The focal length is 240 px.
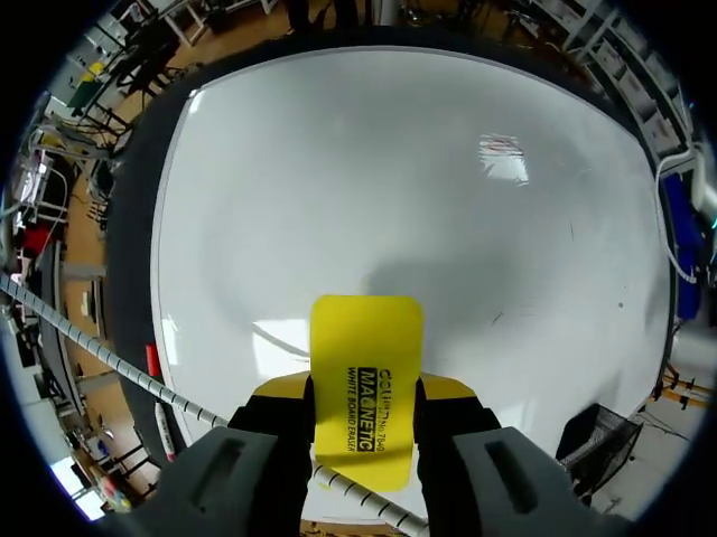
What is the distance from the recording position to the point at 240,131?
185 millimetres

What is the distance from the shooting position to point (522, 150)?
174 millimetres

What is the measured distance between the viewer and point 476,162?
17.5cm

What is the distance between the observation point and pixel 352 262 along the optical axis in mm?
176

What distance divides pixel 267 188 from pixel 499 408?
28.9 centimetres

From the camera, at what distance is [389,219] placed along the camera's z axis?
6.94 inches

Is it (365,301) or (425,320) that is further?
(425,320)

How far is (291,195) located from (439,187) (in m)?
0.12

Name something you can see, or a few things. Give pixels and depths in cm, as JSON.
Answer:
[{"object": "yellow eraser", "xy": [366, 382], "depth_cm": 9.1}]

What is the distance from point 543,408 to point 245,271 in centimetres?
32.3

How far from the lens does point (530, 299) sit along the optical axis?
170 mm

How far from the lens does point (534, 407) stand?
6.50 inches

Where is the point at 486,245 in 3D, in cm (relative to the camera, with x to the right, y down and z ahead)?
(9.9, -2.3, 17.3)

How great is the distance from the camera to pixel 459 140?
17.6 centimetres

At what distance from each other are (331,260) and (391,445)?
0.13m

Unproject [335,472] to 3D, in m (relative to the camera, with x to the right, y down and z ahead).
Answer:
(-0.014, 0.098, 0.085)
